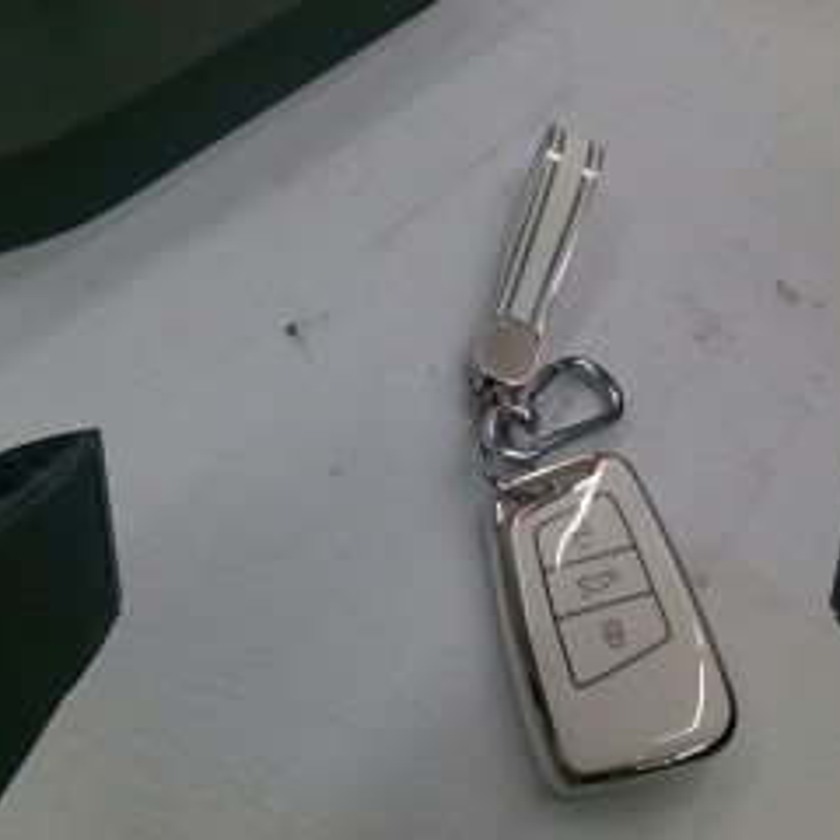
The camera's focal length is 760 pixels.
[request] Is the gripper opening of 9.2 centimeters wide enough to fit around the key fob? Return a boolean.
[reply] True
[request] Tell me which way the key fob should move sideways to be centred in the frame.
[reply] left
